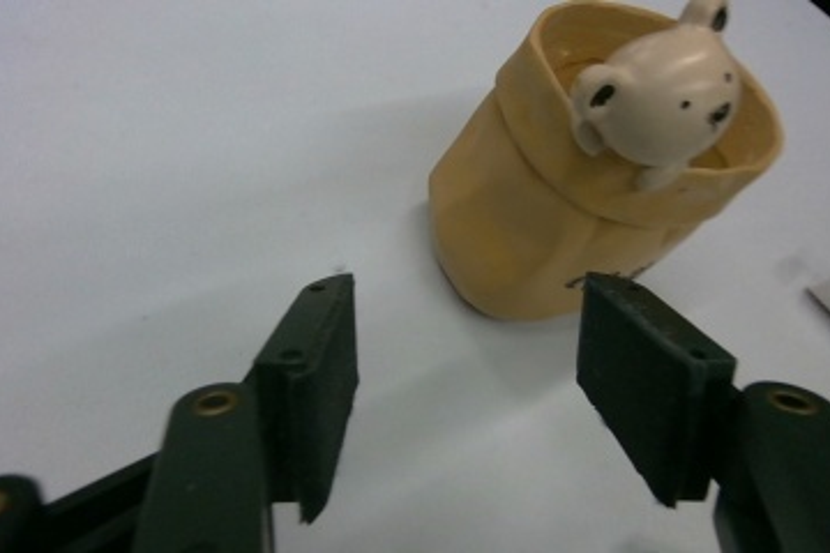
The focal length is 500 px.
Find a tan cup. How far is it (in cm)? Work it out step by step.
Position in the image: (545, 217)
Edges: (486, 94), (679, 241)
Size in pixels = √((679 - 486)² + (241 - 94)²) = 243 px
Actual size ≈ 6.8 cm
Distance = focal length × actual size / size in pixels = 500 × 6.8 / 243 = 14.0 cm
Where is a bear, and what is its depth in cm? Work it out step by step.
Position in the image: (653, 97)
Edges: (632, 41), (701, 150)
Size in pixels = √((701 - 632)² + (150 - 41)²) = 129 px
Actual size ≈ 2.5 cm
Distance = focal length × actual size / size in pixels = 500 × 2.5 / 129 = 9.7 cm
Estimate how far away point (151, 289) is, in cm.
14.6
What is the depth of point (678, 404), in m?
0.072
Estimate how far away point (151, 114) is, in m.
0.180
